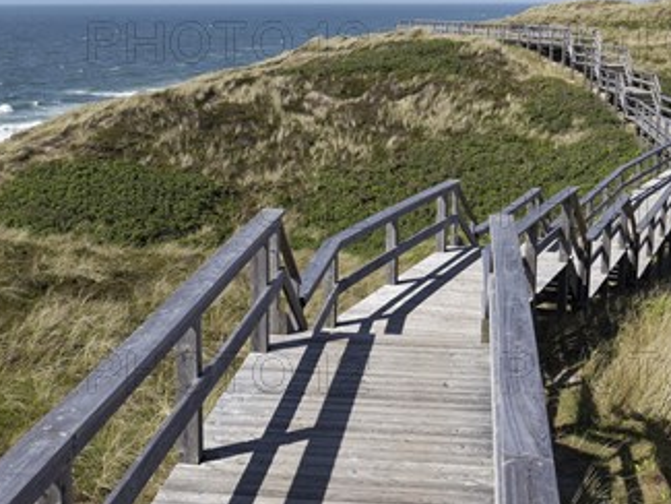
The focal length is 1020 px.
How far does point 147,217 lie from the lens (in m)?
26.4

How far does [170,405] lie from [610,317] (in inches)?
214

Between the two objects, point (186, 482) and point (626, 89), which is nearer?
point (186, 482)

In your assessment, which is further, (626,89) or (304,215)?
(626,89)

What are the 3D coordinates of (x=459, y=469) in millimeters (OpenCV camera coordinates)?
(672, 1185, 5567)

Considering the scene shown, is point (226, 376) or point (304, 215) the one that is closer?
point (226, 376)

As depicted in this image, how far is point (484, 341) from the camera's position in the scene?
8133 millimetres

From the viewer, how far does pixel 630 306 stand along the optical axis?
38.3 feet

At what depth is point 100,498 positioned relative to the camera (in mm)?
6467

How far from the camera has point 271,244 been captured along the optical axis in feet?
24.2

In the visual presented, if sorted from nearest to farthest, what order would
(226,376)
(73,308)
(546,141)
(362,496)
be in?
(362,496) < (226,376) < (73,308) < (546,141)

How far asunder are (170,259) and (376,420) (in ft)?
34.4

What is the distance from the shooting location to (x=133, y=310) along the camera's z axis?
11819mm

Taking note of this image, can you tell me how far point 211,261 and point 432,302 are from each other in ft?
15.1

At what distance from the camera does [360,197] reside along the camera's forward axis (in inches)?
1096

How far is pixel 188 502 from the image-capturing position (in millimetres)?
5106

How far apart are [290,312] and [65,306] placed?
3.91m

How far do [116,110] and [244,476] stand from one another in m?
32.9

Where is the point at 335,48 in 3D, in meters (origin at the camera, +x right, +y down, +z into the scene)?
(-0.02, -10.47, 52.67)

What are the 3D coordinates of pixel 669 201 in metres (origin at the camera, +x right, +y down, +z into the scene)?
(5.65, -0.85, 17.55)

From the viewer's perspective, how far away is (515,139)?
32.2 metres

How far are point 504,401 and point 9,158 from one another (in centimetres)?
3035

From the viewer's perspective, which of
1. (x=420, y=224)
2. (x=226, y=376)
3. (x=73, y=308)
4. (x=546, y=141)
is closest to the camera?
(x=226, y=376)
